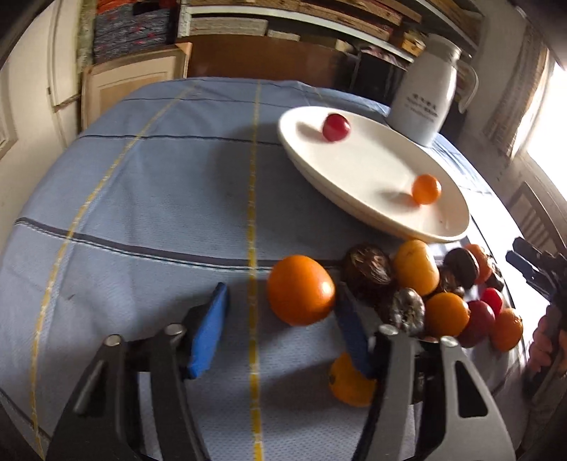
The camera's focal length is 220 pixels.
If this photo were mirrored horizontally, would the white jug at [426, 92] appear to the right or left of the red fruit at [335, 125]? Left.
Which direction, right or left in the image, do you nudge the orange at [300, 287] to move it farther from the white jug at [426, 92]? Left.
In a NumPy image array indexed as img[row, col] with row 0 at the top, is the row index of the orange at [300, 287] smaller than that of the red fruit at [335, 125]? No.
